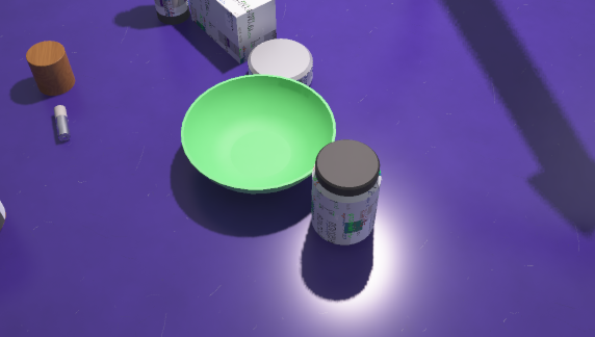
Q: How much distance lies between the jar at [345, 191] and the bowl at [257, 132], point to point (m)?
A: Somewhere around 0.212 m.
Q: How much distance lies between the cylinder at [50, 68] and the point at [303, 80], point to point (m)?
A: Somewhere around 0.316 m.
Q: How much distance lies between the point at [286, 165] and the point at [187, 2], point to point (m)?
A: Somewhere around 0.318 m.
